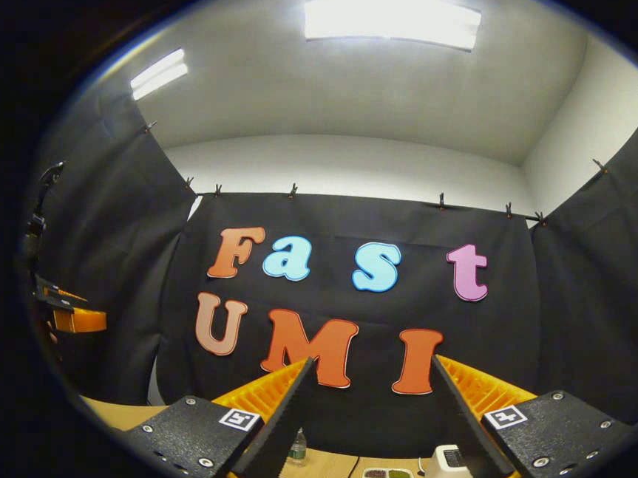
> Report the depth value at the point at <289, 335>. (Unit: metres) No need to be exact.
0.73 metres
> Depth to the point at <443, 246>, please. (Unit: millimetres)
746 millimetres
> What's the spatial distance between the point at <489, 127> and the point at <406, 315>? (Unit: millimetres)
2123 millimetres
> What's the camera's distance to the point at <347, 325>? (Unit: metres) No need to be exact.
0.69 metres
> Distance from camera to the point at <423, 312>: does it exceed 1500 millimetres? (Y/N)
N
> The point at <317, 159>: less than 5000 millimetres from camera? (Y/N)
Y
